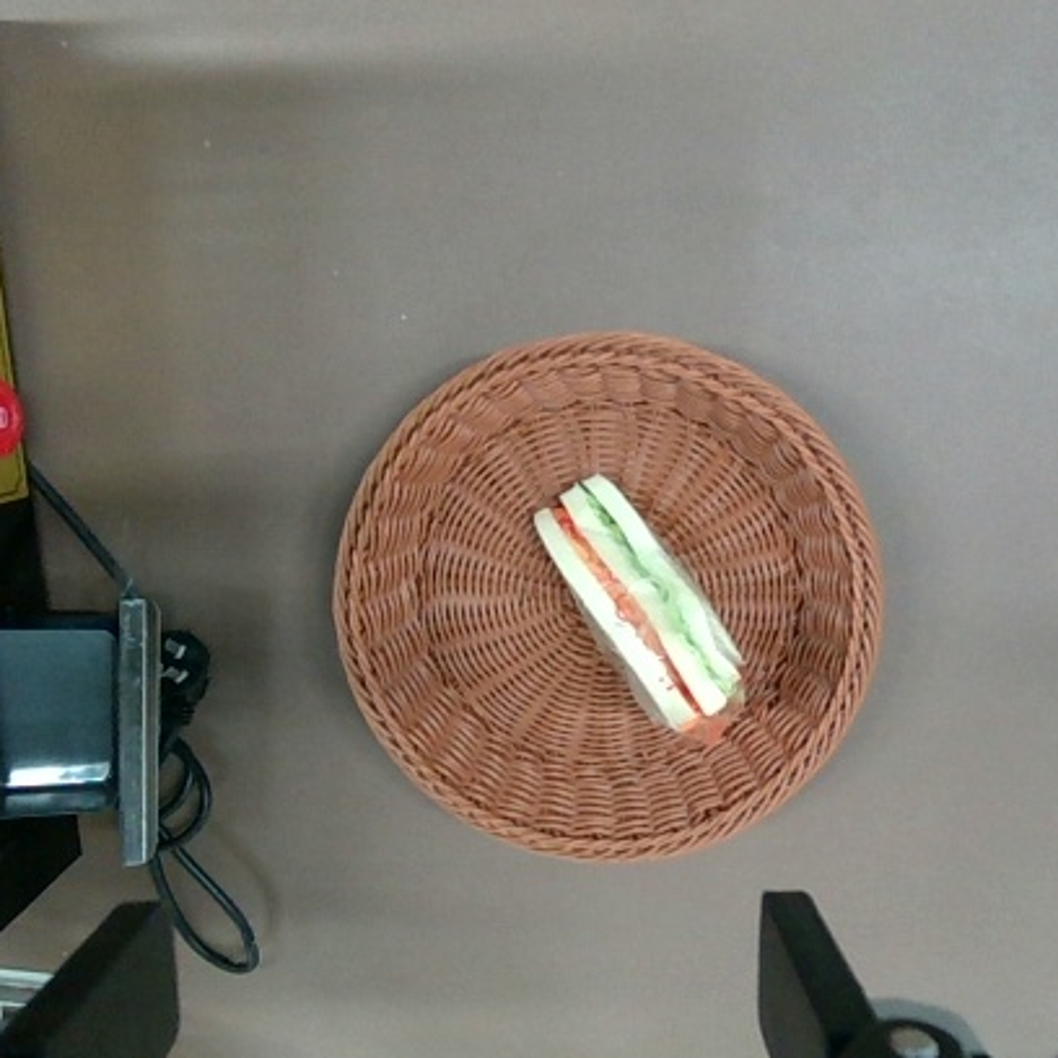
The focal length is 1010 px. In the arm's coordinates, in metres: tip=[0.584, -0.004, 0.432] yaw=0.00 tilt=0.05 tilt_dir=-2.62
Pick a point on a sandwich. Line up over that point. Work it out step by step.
Sandwich: pixel (652, 621)
Going straight down, the gripper lands at: (604, 541)
Gap right in the picture ≈ 0.024 m
Gap up in the picture ≈ -0.034 m
Picture right, in the arm's axes = (cos(yaw), sin(yaw)) = (cos(0.00), sin(0.00)) = (1.000, 0.000)
Picture up, in the arm's axes = (-sin(yaw), cos(yaw)) = (0.000, 1.000)
Move = gap right × picture right + gap up × picture up = 0.024 × (1.000, 0.000) + (-0.034) × (0.000, 1.000) = (0.024, -0.034) m
New position = tip + move = (0.584, -0.004) + (0.024, -0.034) = (0.608, -0.038) m
Distance to move = √(0.024² + (-0.034)²) = 0.042 m
Lined up to begin with (within 0.02 m)? 0.042 ≥ 0.02, so no
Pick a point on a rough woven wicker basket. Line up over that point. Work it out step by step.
Rough woven wicker basket: pixel (483, 685)
Going straight down, the gripper lands at: (604, 541)
Gap right in the picture ≈ -0.075 m
Gap up in the picture ≈ -0.095 m
Picture right, in the arm's axes = (cos(yaw), sin(yaw)) = (cos(0.00), sin(0.00)) = (1.000, 0.000)
Picture up, in the arm's axes = (-sin(yaw), cos(yaw)) = (0.000, 1.000)
Move = gap right × picture right + gap up × picture up = -0.075 × (1.000, 0.000) + (-0.095) × (0.000, 1.000) = (-0.075, -0.095) m
New position = tip + move = (0.584, -0.004) + (-0.075, -0.095) = (0.509, -0.099) m
Distance to move = √((-0.075)² + (-0.095)²) = 0.121 m
Lined up to begin with (within 0.02 m)? 0.121 ≥ 0.02, so no
